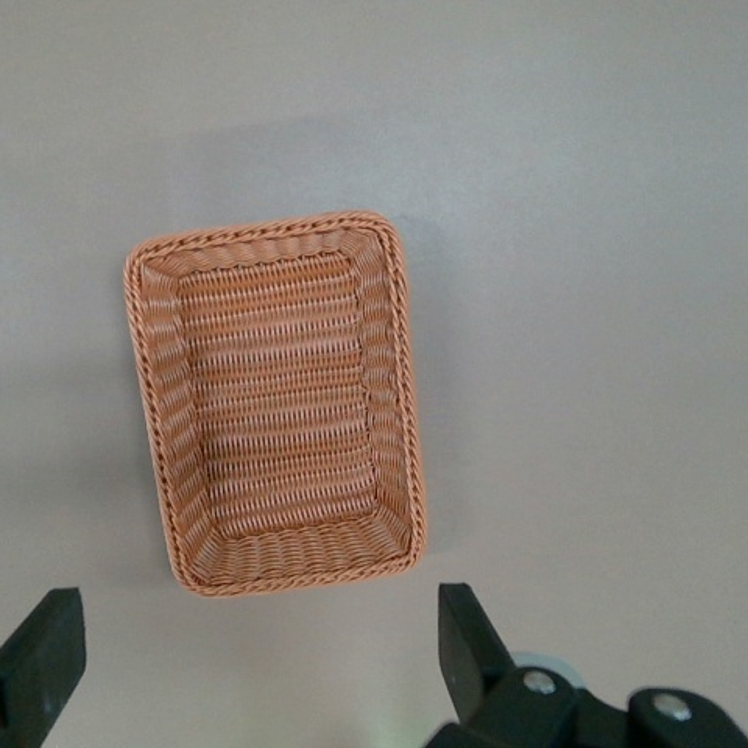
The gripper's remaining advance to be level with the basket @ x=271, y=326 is 17.1 inches.
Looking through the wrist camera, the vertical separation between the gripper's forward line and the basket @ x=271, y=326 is 2.3 inches up.
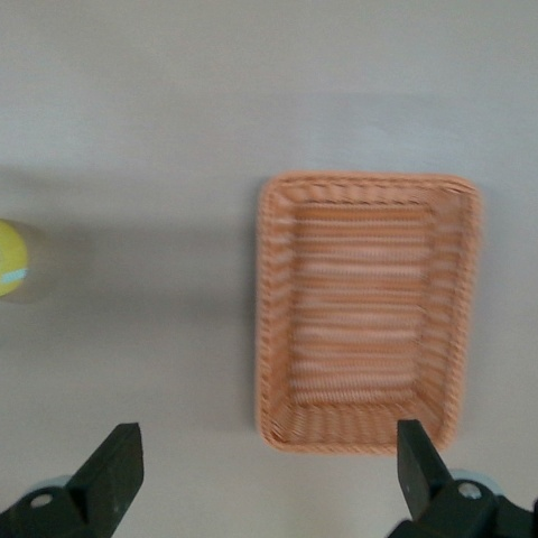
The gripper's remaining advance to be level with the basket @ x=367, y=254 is 15.2 inches.
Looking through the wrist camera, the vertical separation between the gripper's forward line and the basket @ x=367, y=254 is 1.4 inches up.
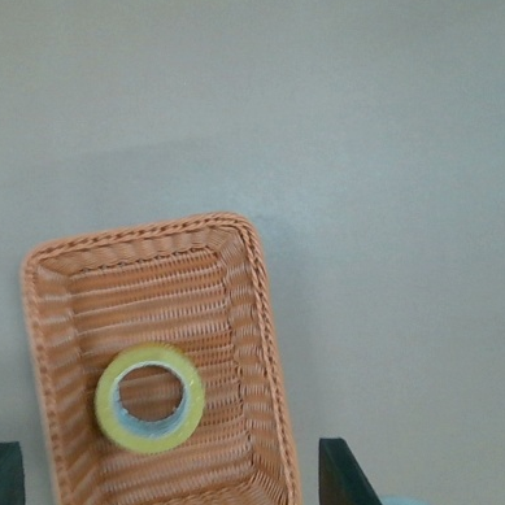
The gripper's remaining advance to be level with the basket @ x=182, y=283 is 15.8 inches.
